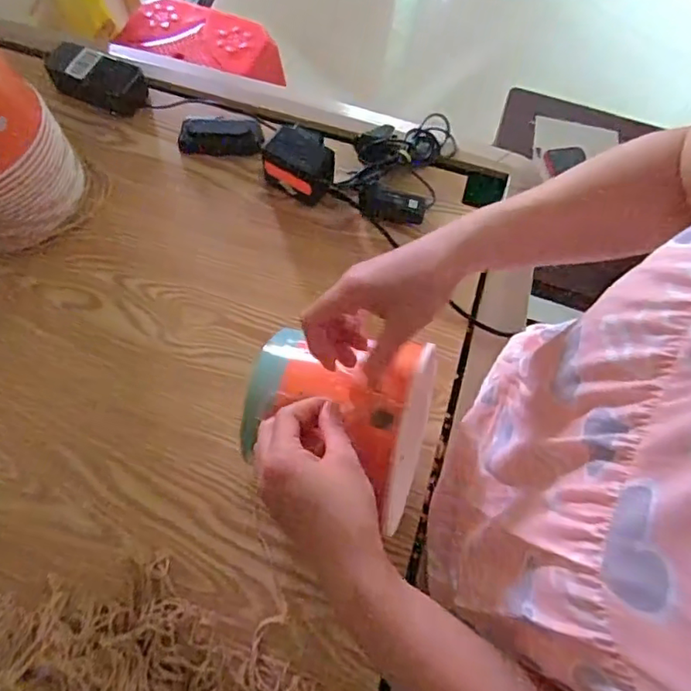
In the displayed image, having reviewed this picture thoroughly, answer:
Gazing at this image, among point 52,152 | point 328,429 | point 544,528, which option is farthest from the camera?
point 52,152

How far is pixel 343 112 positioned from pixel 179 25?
0.51 metres

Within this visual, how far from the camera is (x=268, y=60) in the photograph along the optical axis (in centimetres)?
98.4

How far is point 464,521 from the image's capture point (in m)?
0.50

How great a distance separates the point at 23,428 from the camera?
0.56 meters

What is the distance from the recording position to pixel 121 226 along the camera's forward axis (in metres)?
0.64

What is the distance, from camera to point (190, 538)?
545 mm

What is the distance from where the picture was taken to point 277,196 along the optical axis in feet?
2.21

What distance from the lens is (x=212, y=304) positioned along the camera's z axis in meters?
0.62

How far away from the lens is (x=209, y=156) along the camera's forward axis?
68.7cm

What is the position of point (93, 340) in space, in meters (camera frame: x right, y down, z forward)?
(-0.274, -0.006, 0.594)

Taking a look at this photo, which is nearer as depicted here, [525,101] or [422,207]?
[422,207]

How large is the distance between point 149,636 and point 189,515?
9.8cm

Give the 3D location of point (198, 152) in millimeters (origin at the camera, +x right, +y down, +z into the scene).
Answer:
(-191, -248, 690)

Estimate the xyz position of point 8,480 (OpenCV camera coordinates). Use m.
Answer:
(-0.330, 0.129, 0.548)

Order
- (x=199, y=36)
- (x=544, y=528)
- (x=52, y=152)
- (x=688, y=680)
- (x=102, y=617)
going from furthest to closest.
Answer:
(x=199, y=36)
(x=52, y=152)
(x=102, y=617)
(x=544, y=528)
(x=688, y=680)

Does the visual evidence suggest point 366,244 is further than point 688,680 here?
Yes

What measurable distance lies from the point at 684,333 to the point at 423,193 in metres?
0.43

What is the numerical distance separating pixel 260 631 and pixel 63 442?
9.98 inches

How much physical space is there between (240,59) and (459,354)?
0.71 meters

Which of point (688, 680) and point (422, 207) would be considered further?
point (422, 207)

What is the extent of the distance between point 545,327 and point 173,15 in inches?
35.52

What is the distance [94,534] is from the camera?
0.53m
